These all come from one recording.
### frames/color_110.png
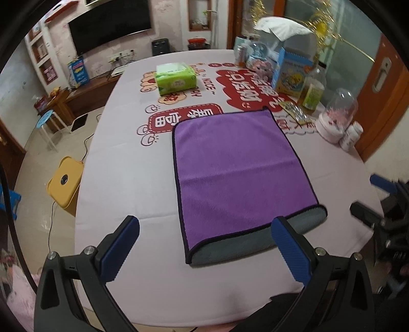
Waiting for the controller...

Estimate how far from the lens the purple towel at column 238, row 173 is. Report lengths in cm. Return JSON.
{"estimate_cm": 31.7}
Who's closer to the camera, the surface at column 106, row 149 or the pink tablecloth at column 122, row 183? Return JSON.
{"estimate": "pink tablecloth at column 122, row 183"}
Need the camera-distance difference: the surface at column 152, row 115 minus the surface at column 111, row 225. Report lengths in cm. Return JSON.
{"estimate_cm": 15.8}
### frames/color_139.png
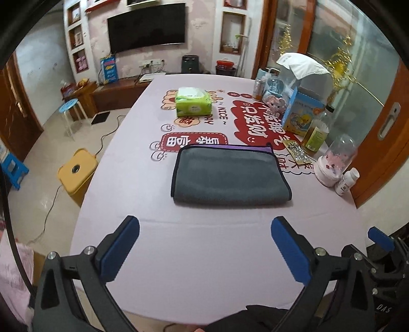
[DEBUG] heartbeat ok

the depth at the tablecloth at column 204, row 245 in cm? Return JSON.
{"estimate_cm": 30.3}
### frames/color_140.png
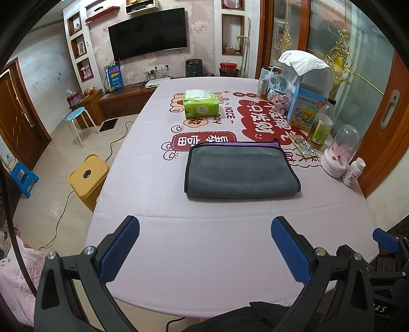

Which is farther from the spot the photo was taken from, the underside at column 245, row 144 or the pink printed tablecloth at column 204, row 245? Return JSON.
{"estimate": "underside"}
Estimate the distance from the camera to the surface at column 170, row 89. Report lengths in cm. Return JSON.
{"estimate_cm": 81.0}
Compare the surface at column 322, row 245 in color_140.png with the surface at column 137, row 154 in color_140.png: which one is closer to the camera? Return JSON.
{"estimate": "surface at column 322, row 245 in color_140.png"}
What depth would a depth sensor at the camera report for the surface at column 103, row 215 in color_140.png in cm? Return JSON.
{"estimate_cm": 34.5}
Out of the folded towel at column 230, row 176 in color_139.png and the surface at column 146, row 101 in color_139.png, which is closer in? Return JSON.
{"estimate": "folded towel at column 230, row 176 in color_139.png"}
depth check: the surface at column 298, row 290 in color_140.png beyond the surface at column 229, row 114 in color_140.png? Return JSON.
{"estimate": false}
